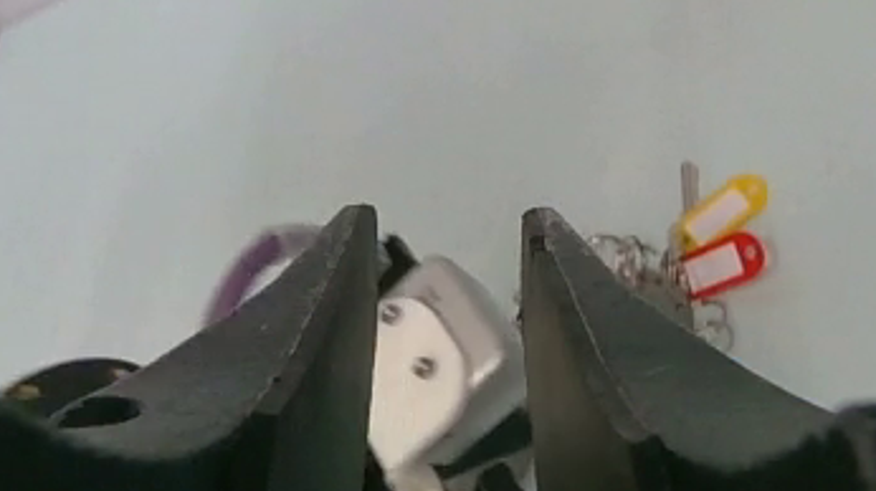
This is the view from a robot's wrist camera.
Quick check: fingertips to the yellow tag, along the approach axis, how far, in inches? 7.2
Compared with the jaws, is the yellow tag on the left or the right? right
